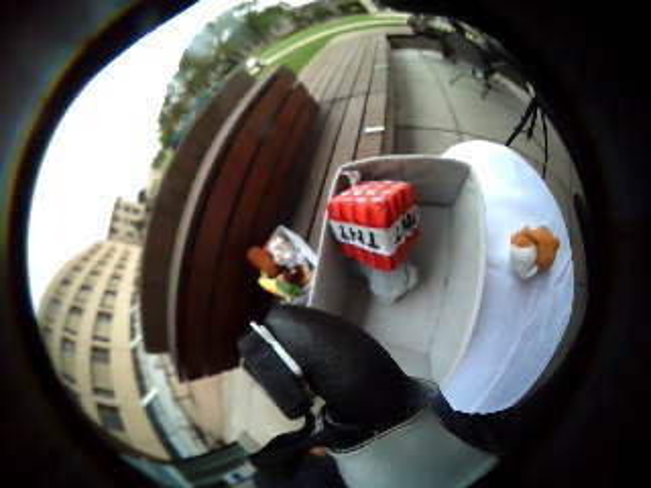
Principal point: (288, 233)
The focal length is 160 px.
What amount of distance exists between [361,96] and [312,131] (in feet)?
1.659

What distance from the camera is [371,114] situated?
0.820 m

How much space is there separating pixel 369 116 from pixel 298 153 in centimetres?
56.4

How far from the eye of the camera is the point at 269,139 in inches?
35.46

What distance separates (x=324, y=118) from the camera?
104.6 centimetres

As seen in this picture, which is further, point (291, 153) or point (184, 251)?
point (291, 153)

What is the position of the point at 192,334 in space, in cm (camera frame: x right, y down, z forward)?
(-54.6, 57.1, 69.9)

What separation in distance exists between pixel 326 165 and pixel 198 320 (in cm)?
118.0

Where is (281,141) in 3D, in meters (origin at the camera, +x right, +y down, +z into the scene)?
(-0.050, -0.618, 0.959)

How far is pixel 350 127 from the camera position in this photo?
0.886 meters

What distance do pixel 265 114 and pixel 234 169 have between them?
17.37 inches

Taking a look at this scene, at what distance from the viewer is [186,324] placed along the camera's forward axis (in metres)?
0.680

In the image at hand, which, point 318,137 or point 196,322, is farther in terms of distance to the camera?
point 318,137

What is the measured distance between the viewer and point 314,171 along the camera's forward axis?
3.121ft

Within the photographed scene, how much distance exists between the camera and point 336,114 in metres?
0.987

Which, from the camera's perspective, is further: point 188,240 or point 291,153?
point 291,153

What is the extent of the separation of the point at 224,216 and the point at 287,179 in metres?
0.494

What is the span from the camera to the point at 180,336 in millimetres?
645

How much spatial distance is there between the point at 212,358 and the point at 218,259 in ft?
2.241

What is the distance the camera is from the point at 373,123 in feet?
2.614

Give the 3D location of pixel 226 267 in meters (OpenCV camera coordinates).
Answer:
(-0.346, 0.188, 0.830)
